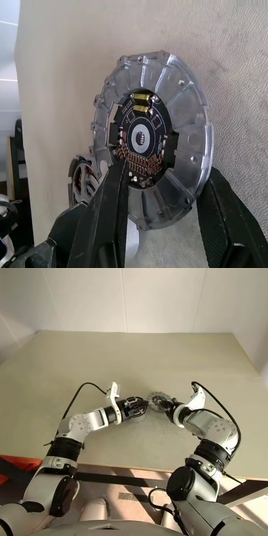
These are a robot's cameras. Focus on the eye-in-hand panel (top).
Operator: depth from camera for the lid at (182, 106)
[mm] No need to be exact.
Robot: It's 85 millimeters away.
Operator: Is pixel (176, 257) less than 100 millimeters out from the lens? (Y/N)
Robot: N
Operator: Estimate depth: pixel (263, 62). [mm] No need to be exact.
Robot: I'd estimate 94 millimeters.
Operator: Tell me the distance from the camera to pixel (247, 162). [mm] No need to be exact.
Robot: About 101 millimeters.
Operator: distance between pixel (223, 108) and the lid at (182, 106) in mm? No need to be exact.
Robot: roughly 35 millimeters
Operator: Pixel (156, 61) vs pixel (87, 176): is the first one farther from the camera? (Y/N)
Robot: N
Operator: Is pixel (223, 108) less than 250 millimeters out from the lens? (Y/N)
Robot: Y
